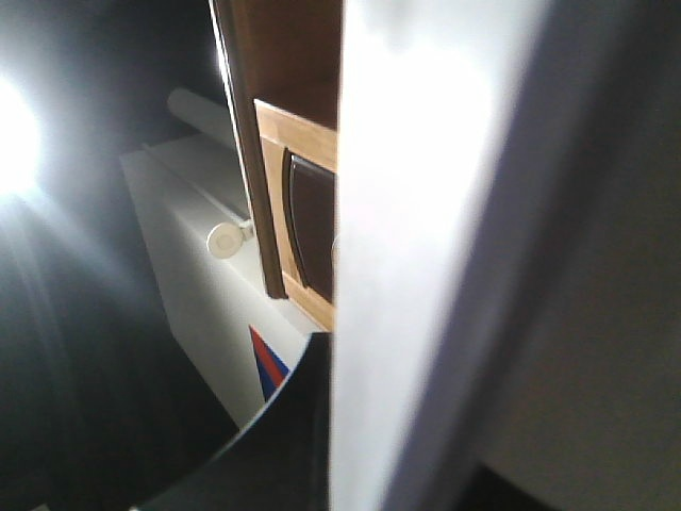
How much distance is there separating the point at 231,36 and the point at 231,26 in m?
0.017

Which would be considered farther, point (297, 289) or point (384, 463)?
point (297, 289)

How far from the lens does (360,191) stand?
5.8 centimetres

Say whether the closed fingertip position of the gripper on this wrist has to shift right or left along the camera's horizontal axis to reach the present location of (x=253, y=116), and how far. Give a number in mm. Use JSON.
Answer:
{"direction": "left", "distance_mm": 156}

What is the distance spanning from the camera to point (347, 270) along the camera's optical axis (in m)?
0.066

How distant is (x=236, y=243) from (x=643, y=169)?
1304mm

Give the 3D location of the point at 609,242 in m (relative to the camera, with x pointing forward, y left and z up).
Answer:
(0.335, -0.169, -0.001)

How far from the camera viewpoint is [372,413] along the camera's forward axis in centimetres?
8.1

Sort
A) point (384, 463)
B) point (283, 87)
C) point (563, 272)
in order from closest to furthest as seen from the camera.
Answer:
point (384, 463) → point (563, 272) → point (283, 87)

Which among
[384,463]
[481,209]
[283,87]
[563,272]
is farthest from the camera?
[283,87]

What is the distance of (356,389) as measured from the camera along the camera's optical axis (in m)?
0.091

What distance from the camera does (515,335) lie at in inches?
3.81

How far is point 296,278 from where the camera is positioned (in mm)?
1005

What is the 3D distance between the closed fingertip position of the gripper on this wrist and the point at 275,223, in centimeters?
89.1

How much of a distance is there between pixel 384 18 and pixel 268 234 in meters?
1.050

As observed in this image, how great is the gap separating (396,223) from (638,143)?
4.1 cm

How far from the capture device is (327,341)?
0.358ft

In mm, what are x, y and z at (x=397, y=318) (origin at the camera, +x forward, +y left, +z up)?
(57, -6, -9)

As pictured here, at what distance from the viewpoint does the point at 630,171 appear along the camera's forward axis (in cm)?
8.7

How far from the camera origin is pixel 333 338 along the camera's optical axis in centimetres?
11.1

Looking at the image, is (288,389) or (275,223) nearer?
(288,389)

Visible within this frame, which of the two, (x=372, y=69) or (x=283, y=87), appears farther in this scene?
(x=283, y=87)

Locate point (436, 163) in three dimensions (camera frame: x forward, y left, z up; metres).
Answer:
(0.048, -0.009, 0.007)

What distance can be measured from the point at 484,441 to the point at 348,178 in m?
0.053

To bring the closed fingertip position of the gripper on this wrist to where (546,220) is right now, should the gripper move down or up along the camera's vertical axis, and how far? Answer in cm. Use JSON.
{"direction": "up", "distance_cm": 3.2}

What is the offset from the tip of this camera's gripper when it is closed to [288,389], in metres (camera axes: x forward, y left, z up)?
(-0.030, 0.009, 0.005)
